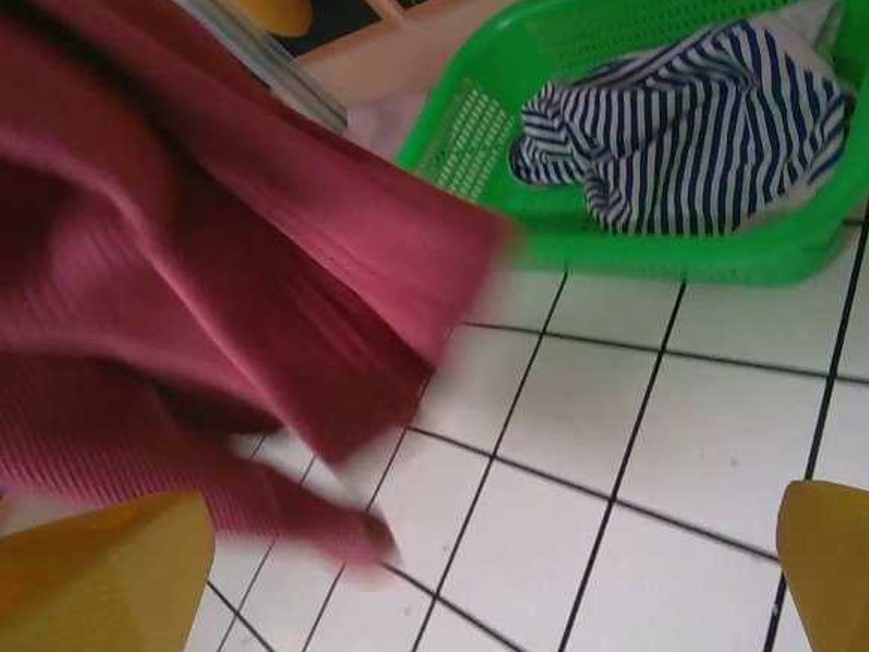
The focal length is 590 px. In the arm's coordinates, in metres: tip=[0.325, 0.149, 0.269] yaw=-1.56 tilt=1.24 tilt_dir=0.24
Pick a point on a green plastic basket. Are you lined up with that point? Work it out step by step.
Green plastic basket: at (703, 256)
Where the gripper would land if it went straight down: below the image
Offset right in the image ≈ 0.025 m
Offset up in the image ≈ 0.173 m
Image right, in the arm's axes = (cos(yaw), sin(yaw)) = (cos(-1.56), sin(-1.56)) = (0.011, -1.000)
Image up, in the arm's axes = (-sin(yaw), cos(yaw)) = (1.000, 0.011)
Move = offset right * image right + offset up * image up = 0.025 * (0.011, -1.000) + 0.173 * (1.000, 0.011) = (0.173, -0.023) m
Target = tip + move = (0.325, 0.149) + (0.173, -0.023) = (0.498, 0.126) m
Distance to move = sqrt(0.173^2 + (-0.023)^2) = 0.175 m
Lined up (within 0.02 m)? 0.175 >= 0.02, so no
